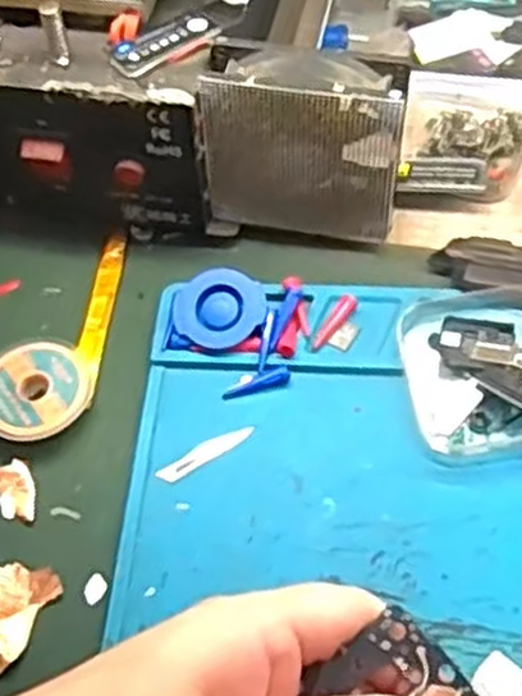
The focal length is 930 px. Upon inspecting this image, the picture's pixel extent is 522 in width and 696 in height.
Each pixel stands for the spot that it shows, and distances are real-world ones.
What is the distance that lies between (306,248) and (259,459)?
0.11 metres

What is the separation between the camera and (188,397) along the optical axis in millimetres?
374

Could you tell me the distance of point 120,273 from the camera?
0.41 metres

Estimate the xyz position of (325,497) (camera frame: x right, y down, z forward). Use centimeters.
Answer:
(2.4, 5.4, 34.9)

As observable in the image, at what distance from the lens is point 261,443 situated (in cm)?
36.2

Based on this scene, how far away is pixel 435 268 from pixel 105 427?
157mm

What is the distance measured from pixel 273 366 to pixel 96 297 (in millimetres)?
88

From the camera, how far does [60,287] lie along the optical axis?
415 mm

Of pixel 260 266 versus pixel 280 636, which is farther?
pixel 260 266

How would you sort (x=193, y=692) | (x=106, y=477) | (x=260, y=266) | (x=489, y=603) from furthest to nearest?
(x=260, y=266)
(x=106, y=477)
(x=489, y=603)
(x=193, y=692)

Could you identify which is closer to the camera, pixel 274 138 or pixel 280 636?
pixel 280 636

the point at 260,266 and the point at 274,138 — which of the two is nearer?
the point at 274,138

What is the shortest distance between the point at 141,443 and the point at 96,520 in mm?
34

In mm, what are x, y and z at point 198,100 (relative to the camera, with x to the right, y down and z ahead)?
(-24, -98, 357)

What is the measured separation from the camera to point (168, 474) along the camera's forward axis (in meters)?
0.36

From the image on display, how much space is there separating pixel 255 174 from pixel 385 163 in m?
0.06

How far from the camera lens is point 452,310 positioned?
14.88 inches

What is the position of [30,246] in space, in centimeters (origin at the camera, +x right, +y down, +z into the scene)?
(-10.7, -4.8, 42.6)

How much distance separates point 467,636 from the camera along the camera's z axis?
0.32m

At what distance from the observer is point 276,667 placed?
256 millimetres

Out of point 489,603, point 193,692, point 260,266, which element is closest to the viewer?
point 193,692

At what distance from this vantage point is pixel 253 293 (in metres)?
0.38

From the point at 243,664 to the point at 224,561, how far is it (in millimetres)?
92
